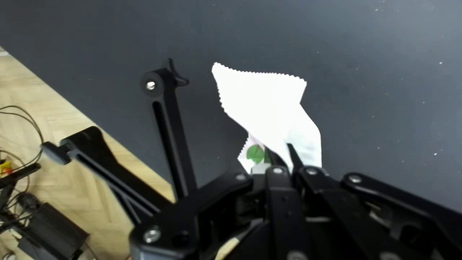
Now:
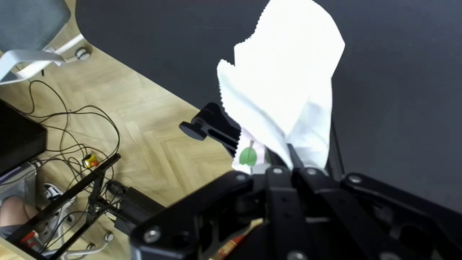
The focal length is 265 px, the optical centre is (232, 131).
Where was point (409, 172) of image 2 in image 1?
hidden
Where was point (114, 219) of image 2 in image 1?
[20, 237]
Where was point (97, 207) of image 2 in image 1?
[1, 221]
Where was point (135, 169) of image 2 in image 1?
[55, 183]
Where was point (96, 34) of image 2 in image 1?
[2, 33]
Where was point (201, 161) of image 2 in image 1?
hidden
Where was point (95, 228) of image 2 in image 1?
out of view
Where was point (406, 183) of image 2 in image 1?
hidden
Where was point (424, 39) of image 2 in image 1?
[309, 101]
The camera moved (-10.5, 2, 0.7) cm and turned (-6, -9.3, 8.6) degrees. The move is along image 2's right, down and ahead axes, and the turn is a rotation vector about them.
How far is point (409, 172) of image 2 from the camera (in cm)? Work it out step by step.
Same point in image 1: hidden, so can't triangulate
Depth by eye: about 50.9 cm
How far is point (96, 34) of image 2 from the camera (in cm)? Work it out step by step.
Same point in image 1: (2, 33)
Lens distortion: small
Corrected for the turn = (2, 33) rotated by (6, 9.3, -8.6) degrees = (50, 44)
Disparity in x = 50 - 96 = -46 px
Pixels from centre = 50 - 232 = -182 px
Depth = (focal length * move right - pixels from centre * move ahead) / disparity = (265 * (-10.5) - (-182) * 0.7) / (-46) = (-2782.5 - (-127.4)) / (-46) = -2655.1 / (-46) = 57.7 cm
